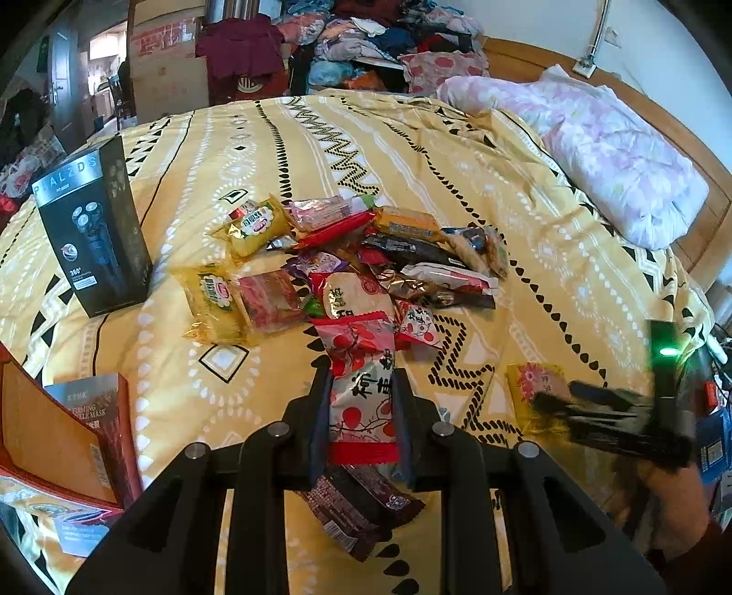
Give me the range from the camera to the surface at x=484, y=309. I need it in meters. Reply in plain English. Maybe 0.321 m.
I'd like to know the distance between the surface at x=477, y=229 and the bedspread near x=458, y=151. I need it in meters. Reply in plain English. ~0.346 m
Which sits closer to the camera, the surface at x=442, y=75 or the bedspread near x=458, y=151, in this frame? Reply in plain English. the bedspread near x=458, y=151
What's the z-distance of the surface at x=181, y=149 from the camera? I need it in meters. Reply in plain English. Roughly 0.497 m.
From the camera, how far is the surface at x=533, y=173? I need it in meters. Reply in plain English. Roughly 0.506 m from the viewpoint.
Please identify which of the surface at x=303, y=331 and the surface at x=233, y=201 is nearest the camera. Reply in plain English. The surface at x=303, y=331 is nearer the lens.
